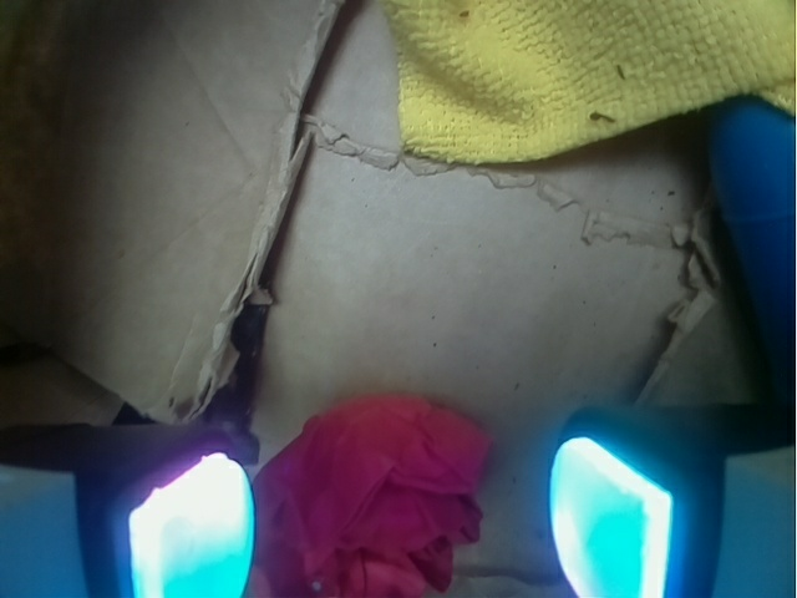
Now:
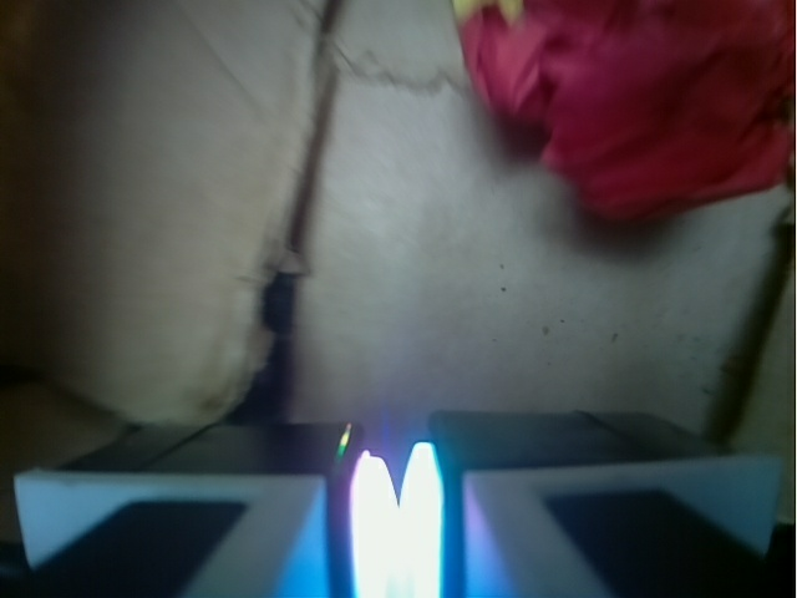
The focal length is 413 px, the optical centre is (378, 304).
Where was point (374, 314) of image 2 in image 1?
[327, 343]
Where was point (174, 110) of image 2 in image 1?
[180, 154]
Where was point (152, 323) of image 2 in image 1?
[149, 328]
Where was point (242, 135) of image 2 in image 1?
[234, 184]
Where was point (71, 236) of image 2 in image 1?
[86, 247]
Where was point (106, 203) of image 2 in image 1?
[118, 224]
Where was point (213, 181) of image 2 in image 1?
[208, 219]
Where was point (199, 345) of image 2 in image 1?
[186, 351]
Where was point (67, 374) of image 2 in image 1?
[76, 361]
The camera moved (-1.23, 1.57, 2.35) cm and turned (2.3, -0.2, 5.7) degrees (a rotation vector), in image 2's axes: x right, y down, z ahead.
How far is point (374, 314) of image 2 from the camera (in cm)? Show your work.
Match in image 1: (327, 343)
Lens distortion: small
With the camera's turn undone = (327, 343) rotated by (-2.3, 0.2, -5.7) degrees = (333, 365)
Disparity in y = 365 - 314 = 51 px
Pixels from centre = 365 - 304 = 61 px
Depth = (focal length * move down - pixels from centre * move ahead) / disparity = (413 * 1.57 - 61 * 2.35) / 51 = (648.41 - 143.35) / 51 = 505.06 / 51 = 9.9 cm
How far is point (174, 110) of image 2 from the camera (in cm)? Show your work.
Match in image 1: (180, 154)
Lens distortion: too large to triangulate
Depth ≈ 10.6 cm
